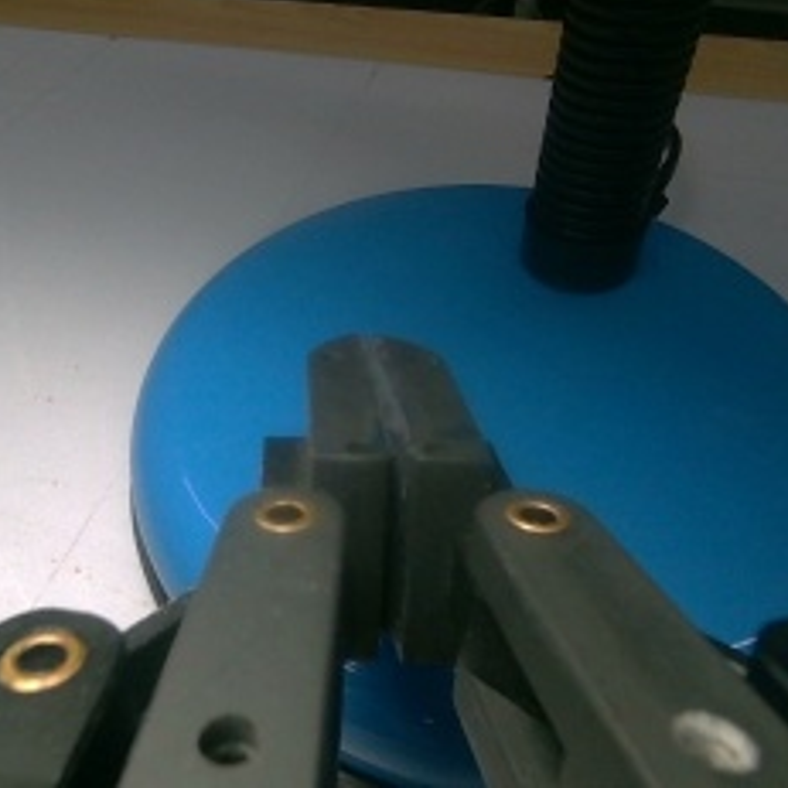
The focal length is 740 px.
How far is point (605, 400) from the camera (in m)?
0.14
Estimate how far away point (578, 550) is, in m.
0.07
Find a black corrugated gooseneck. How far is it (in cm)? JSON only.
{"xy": [632, 8], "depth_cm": 12.0}
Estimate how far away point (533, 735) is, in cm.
6.4
